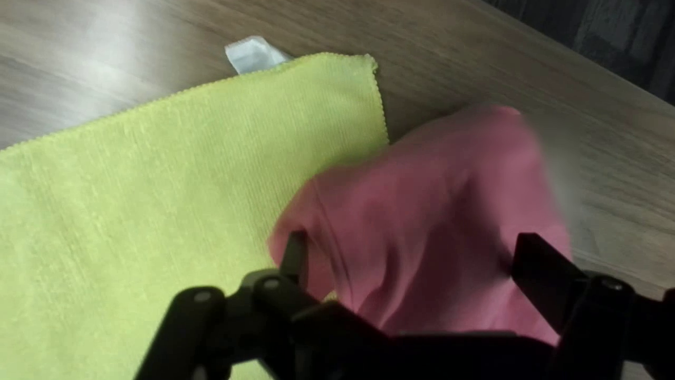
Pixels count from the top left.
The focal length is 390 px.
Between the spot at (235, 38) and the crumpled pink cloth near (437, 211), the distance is 0.124 meters.
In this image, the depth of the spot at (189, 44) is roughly 0.181 meters.
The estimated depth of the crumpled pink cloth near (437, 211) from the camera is 0.163 meters.
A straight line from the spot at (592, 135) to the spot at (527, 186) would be 0.087 meters long.
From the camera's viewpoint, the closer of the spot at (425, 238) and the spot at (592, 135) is the spot at (425, 238).
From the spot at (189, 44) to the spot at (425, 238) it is 0.140 meters.
